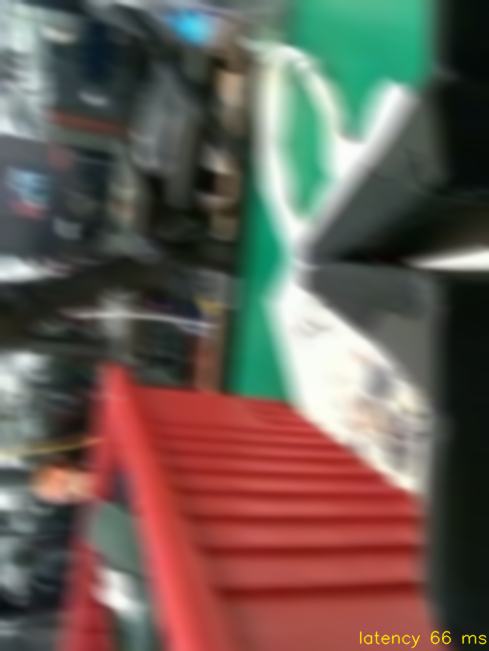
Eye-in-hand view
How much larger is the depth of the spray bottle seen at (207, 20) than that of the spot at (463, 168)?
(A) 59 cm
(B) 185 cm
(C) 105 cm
(A)
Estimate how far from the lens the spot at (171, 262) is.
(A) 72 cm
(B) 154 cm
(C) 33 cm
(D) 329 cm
(A)
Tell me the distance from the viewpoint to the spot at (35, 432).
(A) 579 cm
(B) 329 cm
(B)
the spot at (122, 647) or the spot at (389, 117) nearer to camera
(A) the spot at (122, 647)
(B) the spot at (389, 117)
(B)
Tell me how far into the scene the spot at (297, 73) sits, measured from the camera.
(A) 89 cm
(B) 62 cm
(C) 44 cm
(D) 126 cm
(B)
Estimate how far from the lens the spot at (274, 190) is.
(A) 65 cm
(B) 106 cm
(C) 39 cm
(A)
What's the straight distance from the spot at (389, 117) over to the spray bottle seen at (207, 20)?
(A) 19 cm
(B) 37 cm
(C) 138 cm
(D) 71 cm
(B)
